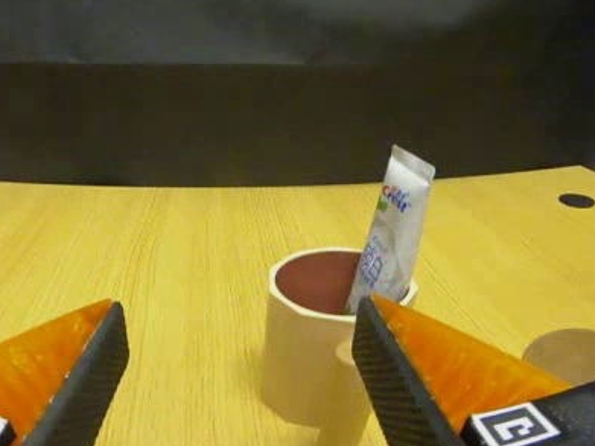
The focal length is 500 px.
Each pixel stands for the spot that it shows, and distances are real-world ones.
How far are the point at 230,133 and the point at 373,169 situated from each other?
0.183 m

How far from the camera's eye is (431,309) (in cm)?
35.2

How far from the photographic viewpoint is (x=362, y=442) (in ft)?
0.774

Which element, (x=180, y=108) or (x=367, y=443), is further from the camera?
(x=180, y=108)

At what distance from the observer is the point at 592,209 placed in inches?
20.34

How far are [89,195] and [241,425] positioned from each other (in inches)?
14.32

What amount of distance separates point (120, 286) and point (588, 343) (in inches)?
13.72

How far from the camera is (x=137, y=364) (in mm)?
279

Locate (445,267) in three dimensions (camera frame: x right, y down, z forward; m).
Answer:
(0.127, 0.047, 0.408)

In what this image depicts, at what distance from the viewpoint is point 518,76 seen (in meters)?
0.564

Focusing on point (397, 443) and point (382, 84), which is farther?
point (382, 84)

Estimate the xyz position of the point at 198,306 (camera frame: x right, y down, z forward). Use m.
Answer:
(-0.069, 0.071, 0.343)

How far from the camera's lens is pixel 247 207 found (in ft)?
1.691

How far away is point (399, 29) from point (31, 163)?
18.53 inches

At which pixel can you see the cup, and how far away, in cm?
(318, 337), 20.4 cm

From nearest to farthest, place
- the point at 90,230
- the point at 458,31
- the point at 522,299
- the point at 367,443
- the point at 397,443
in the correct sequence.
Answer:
the point at 397,443
the point at 367,443
the point at 522,299
the point at 90,230
the point at 458,31

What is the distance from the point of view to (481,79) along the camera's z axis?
0.560m

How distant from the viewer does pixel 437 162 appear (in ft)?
1.975
